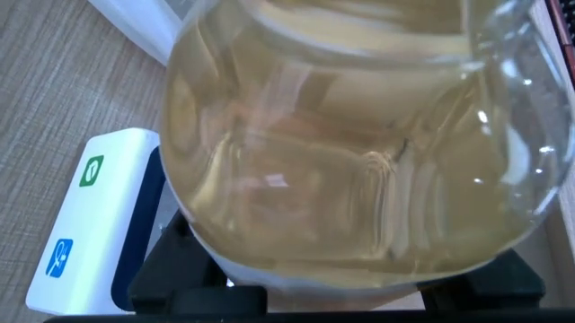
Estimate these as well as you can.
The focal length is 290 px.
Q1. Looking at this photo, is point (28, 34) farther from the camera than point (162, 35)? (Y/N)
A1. N

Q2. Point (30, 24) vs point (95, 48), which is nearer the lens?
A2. Point (30, 24), by the look of it.

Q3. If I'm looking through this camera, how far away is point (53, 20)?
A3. The camera is 16.6 centimeters from point (53, 20).

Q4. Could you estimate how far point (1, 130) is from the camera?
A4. Maybe 14.4 centimeters.

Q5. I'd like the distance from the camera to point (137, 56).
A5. The camera is 20.5 centimeters from point (137, 56).

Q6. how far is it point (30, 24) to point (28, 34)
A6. Just about 0.6 centimeters.

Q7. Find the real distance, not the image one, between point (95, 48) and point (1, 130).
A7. Approximately 7.1 centimeters.

